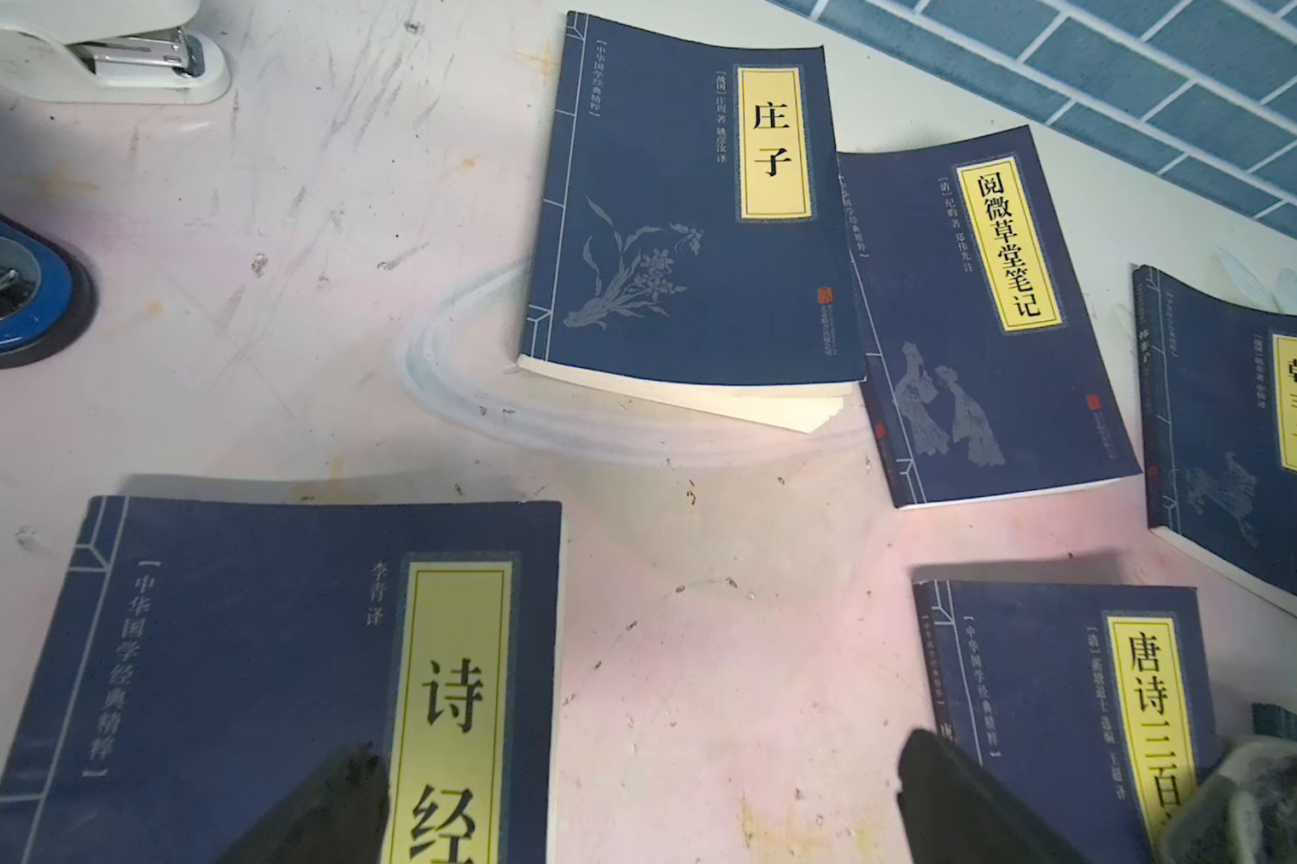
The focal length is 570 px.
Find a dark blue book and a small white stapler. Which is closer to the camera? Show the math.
Dark blue book: at (258, 636), depth ≈ 15.2 cm
Small white stapler: at (82, 7), depth ≈ 17.6 cm
Comparison: 15.2 < 17.6
Closer to the camera: dark blue book
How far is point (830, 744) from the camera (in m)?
0.207
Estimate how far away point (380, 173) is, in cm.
22.7
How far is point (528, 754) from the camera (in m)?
0.139
